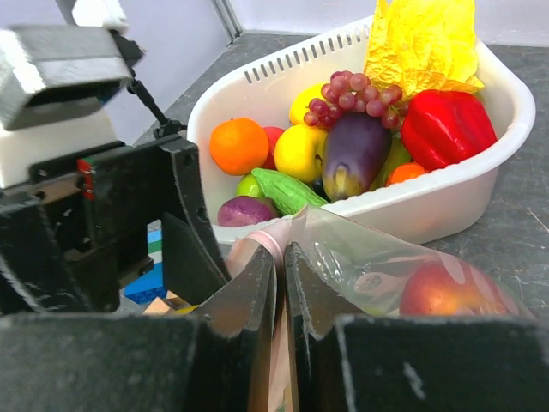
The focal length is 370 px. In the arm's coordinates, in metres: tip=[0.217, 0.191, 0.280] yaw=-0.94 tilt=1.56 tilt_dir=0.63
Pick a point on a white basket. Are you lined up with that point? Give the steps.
White basket: at (445, 202)
Spot straight below the gripper: (378, 394)
Gap right in the picture ≈ 0.096 m
Gap up in the picture ≈ 0.133 m
Picture right, in the arm's axes = (cos(yaw), sin(yaw)) = (cos(-0.94), sin(-0.94)) = (0.590, -0.808)
Picture up, in the arm's axes = (-sin(yaw), cos(yaw)) = (0.808, 0.590)
Move = gap right × picture right + gap up × picture up = 0.096 × (0.590, -0.808) + 0.133 × (0.808, 0.590) = (0.164, 0.001) m
Goal = tip + move = (0.217, 0.191) + (0.164, 0.001) = (0.381, 0.192) m
Length of the move = √(0.164² + 0.001²) = 0.164 m
Lined up (within 0.02 m)? 0.164 ≥ 0.02, so no
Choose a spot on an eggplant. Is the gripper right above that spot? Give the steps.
Eggplant: at (354, 150)
Spot straight below the gripper: (378, 394)
Gap right in the picture ≈ 0.026 m (measured parallel to the ground, though from here the point appears left of the landing spot)
Gap up in the picture ≈ 0.202 m
Picture right, in the arm's axes = (cos(yaw), sin(yaw)) = (cos(-0.94), sin(-0.94)) = (0.590, -0.808)
Picture up, in the arm's axes = (-sin(yaw), cos(yaw)) = (0.808, 0.590)
Move = gap right × picture right + gap up × picture up = 0.026 × (0.590, -0.808) + 0.202 × (0.808, 0.590) = (0.179, 0.098) m
Goal = tip + move = (0.217, 0.191) + (0.179, 0.098) = (0.396, 0.289) m
Length of the move = √(0.179² + 0.098²) = 0.204 m
Lined up (within 0.02 m)? 0.204 ≥ 0.02, so no
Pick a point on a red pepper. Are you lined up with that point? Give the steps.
Red pepper: at (447, 128)
Spot straight below the gripper: (378, 394)
Gap right in the picture ≈ 0.110 m
Gap up in the picture ≈ 0.178 m
Picture right, in the arm's axes = (cos(yaw), sin(yaw)) = (cos(-0.94), sin(-0.94)) = (0.590, -0.808)
Picture up, in the arm's axes = (-sin(yaw), cos(yaw)) = (0.808, 0.590)
Move = gap right × picture right + gap up × picture up = 0.110 × (0.590, -0.808) + 0.178 × (0.808, 0.590) = (0.209, 0.016) m
Goal = tip + move = (0.217, 0.191) + (0.209, 0.016) = (0.426, 0.207) m
Length of the move = √(0.209² + 0.016²) = 0.210 m
Lined up (within 0.02 m)? 0.210 ≥ 0.02, so no
